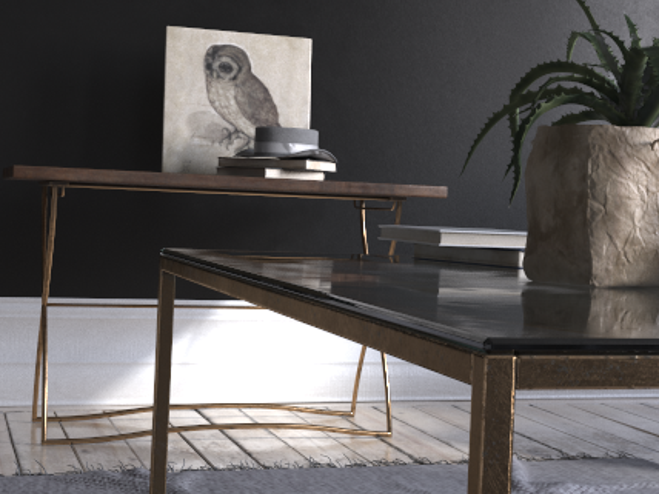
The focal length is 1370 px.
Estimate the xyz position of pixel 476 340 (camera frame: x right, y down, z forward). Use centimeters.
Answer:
(10, 6, 93)

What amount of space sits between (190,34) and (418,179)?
3.16 ft

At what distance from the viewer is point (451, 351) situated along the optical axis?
98 centimetres

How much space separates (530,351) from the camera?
36.4 inches

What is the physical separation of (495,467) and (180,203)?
355 centimetres

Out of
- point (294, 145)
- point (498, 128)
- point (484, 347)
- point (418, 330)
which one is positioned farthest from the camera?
point (498, 128)

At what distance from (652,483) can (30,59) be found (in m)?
2.28

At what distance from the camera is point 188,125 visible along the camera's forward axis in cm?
410

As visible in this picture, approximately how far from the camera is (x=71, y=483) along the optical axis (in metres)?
3.12

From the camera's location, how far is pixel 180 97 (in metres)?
4.09

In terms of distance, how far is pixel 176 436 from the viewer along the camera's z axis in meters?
3.82

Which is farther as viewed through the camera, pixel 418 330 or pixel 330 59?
pixel 330 59

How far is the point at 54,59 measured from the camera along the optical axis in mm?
4292

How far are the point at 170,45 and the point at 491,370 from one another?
3.30 metres

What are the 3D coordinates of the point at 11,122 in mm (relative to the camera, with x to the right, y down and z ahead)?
(-956, -380, 4269)

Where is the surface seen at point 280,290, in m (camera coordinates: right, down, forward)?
(-0.05, 0.05, 1.49)

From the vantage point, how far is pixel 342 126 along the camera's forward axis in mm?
4541

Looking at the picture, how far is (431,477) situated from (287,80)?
144 centimetres

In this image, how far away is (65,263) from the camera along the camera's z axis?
4328 millimetres

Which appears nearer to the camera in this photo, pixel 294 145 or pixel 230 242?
pixel 294 145

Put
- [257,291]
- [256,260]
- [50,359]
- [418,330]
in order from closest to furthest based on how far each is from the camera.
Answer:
[418,330] < [257,291] < [256,260] < [50,359]

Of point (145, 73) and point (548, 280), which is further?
point (145, 73)

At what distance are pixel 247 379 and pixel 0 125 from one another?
109 centimetres
